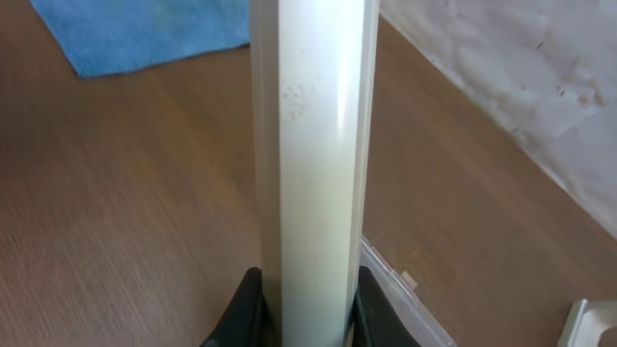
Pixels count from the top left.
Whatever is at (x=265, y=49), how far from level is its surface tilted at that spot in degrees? 80°.
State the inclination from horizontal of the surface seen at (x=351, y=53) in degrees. 47°.
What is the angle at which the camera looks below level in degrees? 51°.
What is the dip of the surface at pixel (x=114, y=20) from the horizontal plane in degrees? 0°.
